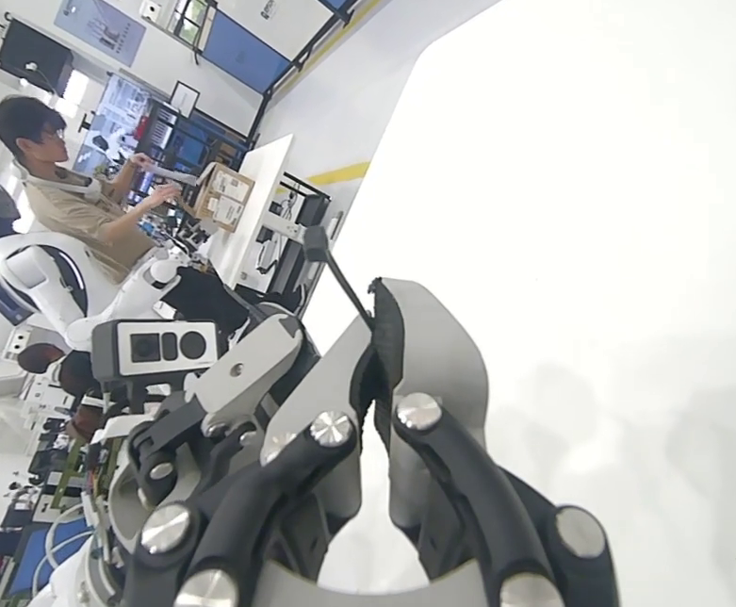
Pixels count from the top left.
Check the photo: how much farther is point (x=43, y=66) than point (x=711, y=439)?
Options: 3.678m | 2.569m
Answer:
3.678m
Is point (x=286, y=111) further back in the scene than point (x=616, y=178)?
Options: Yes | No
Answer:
Yes
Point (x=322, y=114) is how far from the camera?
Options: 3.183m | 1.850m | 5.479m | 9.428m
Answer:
3.183m
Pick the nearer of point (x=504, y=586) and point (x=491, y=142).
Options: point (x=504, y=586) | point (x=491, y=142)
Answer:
point (x=504, y=586)
